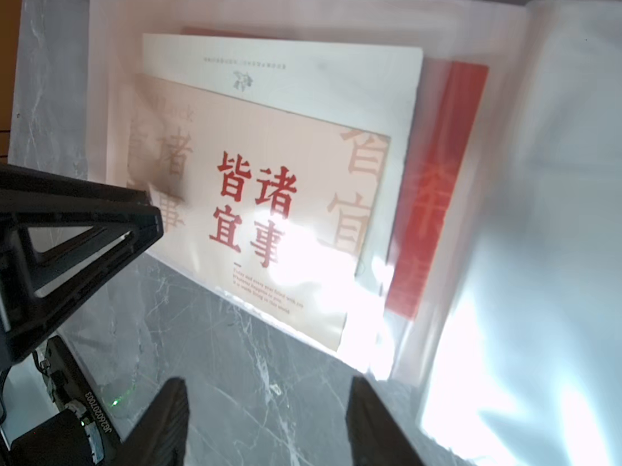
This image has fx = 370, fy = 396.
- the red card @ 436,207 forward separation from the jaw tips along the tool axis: 2.3 in.
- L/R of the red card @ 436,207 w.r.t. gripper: Right.
